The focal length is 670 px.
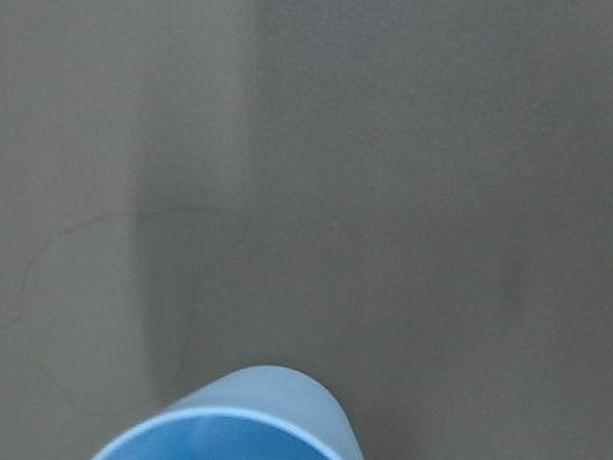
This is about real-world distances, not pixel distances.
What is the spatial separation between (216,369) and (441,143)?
108 millimetres

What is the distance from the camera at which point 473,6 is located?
0.221 meters

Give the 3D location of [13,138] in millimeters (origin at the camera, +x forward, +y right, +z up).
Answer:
(234, -102, 32)

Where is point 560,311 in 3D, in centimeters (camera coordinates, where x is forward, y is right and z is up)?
(22.2, 8.4, -2.7)

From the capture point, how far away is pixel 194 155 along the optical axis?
0.754 feet

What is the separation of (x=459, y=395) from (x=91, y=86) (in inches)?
6.45

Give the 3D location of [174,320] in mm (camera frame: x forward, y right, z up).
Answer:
(232, -45, -31)

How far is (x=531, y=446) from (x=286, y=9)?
16.8cm

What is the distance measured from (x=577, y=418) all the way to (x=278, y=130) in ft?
0.455

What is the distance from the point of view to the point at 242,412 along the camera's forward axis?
0.479ft

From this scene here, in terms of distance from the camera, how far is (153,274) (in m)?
0.232

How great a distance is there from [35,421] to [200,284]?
0.076m

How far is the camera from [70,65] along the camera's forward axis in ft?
0.761

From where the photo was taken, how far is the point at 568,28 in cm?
21.8

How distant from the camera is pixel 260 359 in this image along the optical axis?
9.09 inches

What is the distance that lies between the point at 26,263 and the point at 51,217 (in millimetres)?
18

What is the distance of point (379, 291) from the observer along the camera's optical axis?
0.227m

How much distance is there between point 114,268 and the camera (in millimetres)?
233
